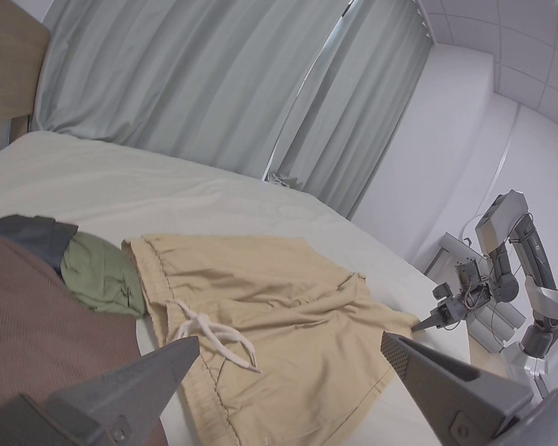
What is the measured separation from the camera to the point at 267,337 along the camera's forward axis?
228 millimetres

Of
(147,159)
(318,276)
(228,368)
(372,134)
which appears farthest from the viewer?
(372,134)

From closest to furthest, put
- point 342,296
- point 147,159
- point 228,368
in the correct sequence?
point 228,368, point 342,296, point 147,159

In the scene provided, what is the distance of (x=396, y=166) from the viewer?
197.4 centimetres

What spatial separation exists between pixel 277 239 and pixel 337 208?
1.692m

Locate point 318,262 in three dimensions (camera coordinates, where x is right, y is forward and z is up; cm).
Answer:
(10.2, 50.1, -10.2)

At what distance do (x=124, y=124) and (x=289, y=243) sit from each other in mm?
974

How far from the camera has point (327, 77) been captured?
1.237m

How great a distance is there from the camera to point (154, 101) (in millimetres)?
825

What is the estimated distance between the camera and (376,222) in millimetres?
2128

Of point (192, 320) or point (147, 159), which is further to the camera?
point (147, 159)

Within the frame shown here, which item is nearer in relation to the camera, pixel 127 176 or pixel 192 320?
pixel 192 320

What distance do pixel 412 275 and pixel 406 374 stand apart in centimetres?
98.7

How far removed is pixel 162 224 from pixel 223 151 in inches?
36.53

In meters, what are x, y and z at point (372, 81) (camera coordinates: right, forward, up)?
(0.817, 1.436, 1.285)

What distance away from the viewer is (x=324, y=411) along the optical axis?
148mm

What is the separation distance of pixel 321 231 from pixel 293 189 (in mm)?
858

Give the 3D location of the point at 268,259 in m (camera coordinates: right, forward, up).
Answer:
(-0.022, 0.405, -0.075)

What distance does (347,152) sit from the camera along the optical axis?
176.2cm

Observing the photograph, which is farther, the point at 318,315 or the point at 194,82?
the point at 194,82

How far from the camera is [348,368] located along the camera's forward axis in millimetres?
215

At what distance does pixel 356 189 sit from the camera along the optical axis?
2.103m

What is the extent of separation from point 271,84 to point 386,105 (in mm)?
1295
